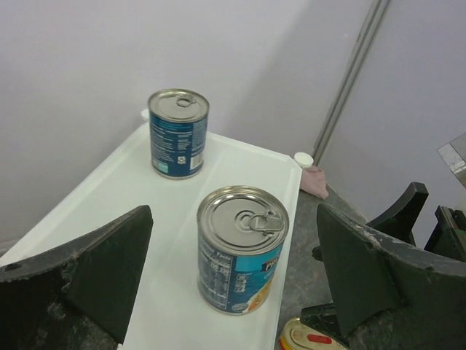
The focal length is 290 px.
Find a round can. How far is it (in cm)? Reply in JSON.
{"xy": [178, 111], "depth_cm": 39.1}
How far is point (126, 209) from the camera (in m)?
0.379
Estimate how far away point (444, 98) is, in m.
0.648
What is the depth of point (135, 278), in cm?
12.4
